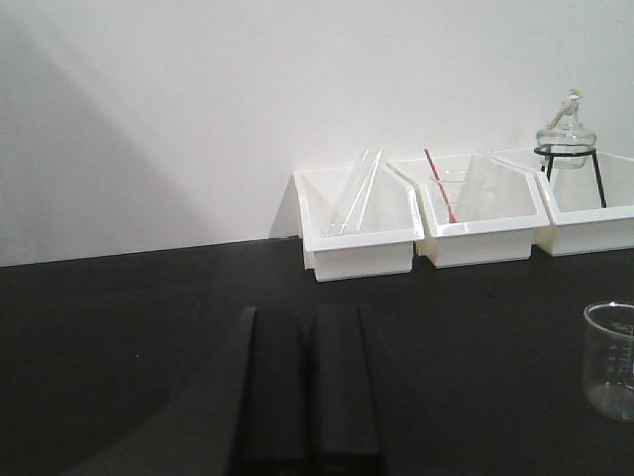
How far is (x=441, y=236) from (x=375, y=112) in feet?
0.91

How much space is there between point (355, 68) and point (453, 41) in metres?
0.16

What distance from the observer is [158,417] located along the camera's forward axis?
7.6cm

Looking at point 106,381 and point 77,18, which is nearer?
point 106,381

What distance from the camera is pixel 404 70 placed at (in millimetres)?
799

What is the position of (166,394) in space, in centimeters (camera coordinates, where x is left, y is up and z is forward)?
(12.9, -16.5, 45.7)

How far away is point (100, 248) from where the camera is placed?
0.84 metres

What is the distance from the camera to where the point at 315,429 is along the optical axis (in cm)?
7.6

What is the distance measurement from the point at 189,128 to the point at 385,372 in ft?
2.48

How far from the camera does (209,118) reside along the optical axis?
31.38 inches

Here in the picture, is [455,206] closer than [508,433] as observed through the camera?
No

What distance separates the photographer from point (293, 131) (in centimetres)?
81.3

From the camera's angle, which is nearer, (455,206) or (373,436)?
(373,436)

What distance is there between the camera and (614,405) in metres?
0.38

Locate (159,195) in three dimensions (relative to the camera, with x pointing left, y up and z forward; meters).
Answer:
(0.246, 0.034, 0.825)

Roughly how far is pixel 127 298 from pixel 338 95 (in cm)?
44.8

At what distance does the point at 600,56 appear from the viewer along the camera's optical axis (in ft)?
2.68

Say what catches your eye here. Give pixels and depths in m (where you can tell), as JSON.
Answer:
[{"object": "dark table", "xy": [120, 328], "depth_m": 0.587}, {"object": "beaker", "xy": [613, 360]}]
